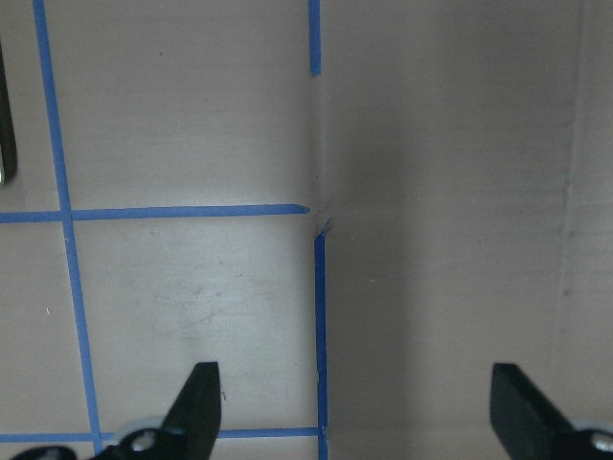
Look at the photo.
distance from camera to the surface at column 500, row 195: 41.8cm
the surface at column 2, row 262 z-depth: 42.3cm
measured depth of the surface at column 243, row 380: 45.2cm
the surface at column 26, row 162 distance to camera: 40.2cm
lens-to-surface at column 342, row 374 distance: 45.2cm
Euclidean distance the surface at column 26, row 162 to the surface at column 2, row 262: 10.0cm
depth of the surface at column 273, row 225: 41.9cm
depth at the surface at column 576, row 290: 44.4cm
